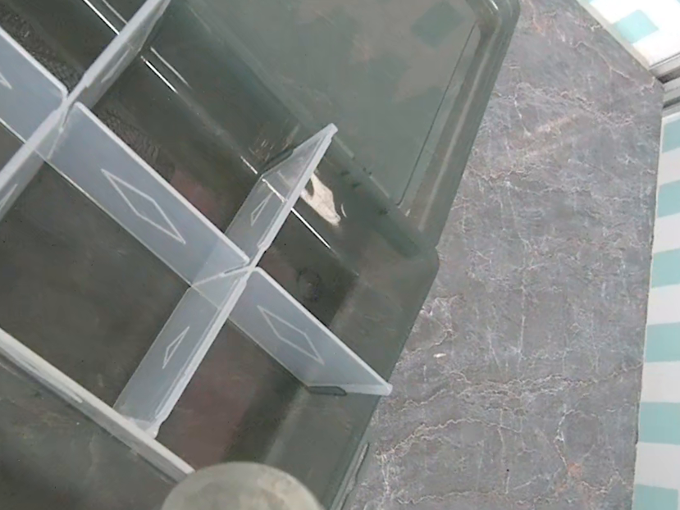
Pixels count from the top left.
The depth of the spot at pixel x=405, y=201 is 282mm.
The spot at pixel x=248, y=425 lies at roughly 230mm from the camera.
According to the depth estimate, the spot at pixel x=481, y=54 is 353mm from the camera.
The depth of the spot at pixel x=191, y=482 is 71mm.
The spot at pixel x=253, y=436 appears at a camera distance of 231mm.
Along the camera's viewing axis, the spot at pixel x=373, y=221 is 249mm out.
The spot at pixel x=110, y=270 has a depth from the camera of 205mm.
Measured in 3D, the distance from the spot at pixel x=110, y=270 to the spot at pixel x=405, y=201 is 145mm.
